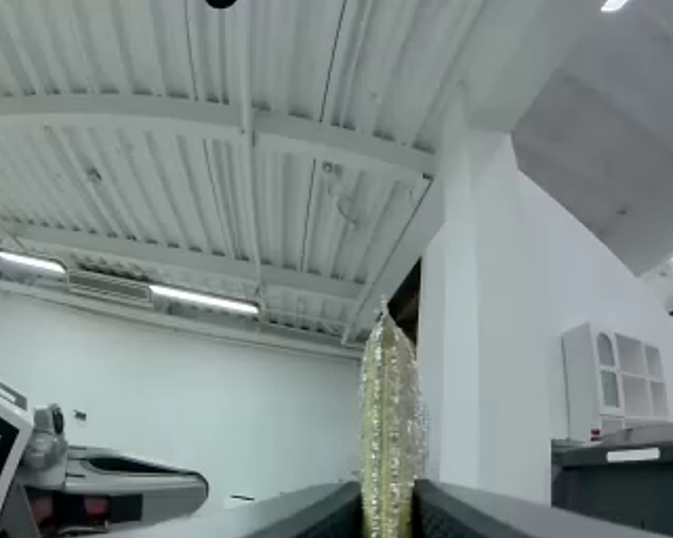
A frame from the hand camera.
point (417, 169)/the scrubber seen at (390, 507) farther from lens = point (417, 169)
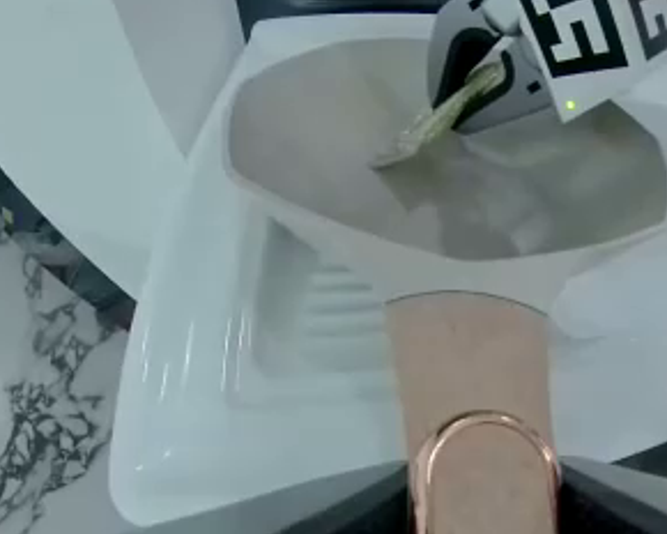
point (585, 415)/point (272, 120) farther from lens = point (272, 120)
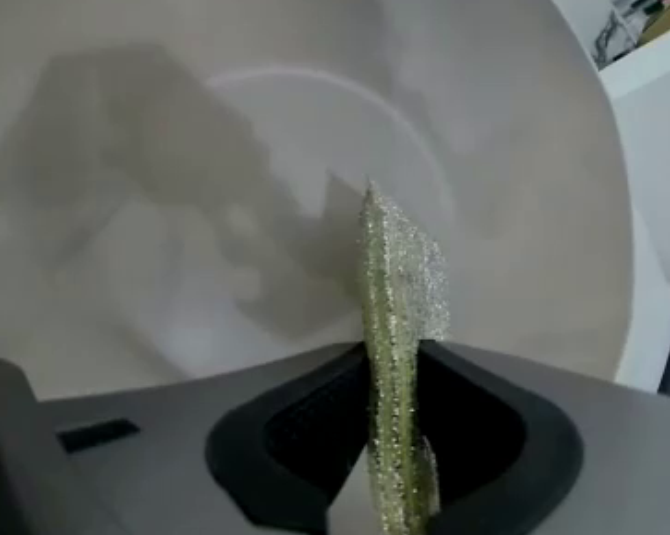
point (595, 15)/point (460, 45) farther from lens = point (595, 15)
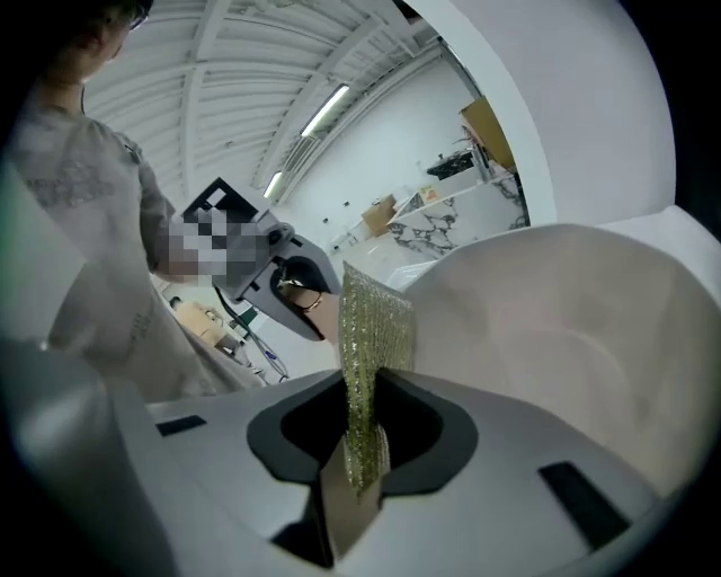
point (259, 178)/the green scrubber seen at (374, 328) farther from lens = point (259, 178)
